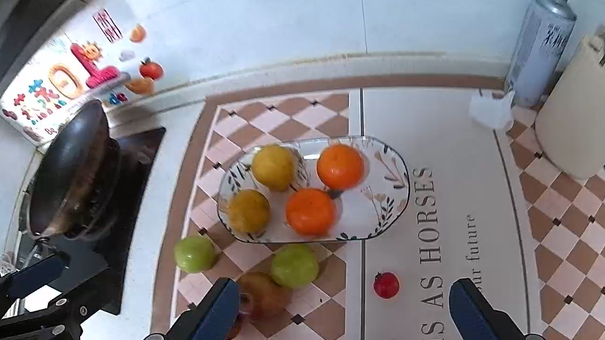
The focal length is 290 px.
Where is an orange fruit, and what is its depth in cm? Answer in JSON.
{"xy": [310, 208], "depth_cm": 35.5}
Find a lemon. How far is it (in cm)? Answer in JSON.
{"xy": [274, 168], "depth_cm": 38.5}
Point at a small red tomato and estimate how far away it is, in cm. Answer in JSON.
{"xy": [385, 282], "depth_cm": 33.9}
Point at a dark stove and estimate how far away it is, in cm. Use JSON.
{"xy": [111, 246], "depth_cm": 42.9}
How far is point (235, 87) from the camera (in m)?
0.535
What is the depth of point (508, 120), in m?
0.407
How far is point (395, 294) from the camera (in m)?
0.339
